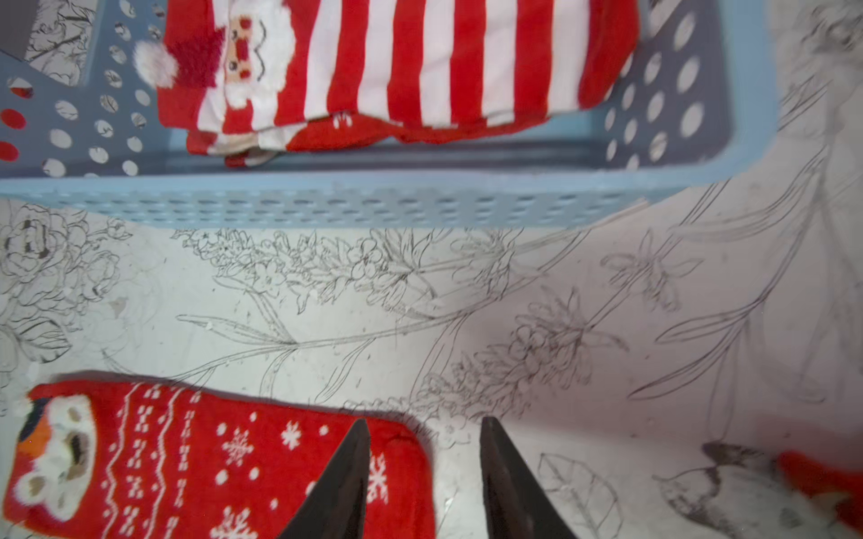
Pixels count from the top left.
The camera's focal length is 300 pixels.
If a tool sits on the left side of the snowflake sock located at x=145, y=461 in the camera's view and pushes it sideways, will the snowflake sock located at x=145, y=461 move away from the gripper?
No
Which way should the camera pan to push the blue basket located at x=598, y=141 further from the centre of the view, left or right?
Left
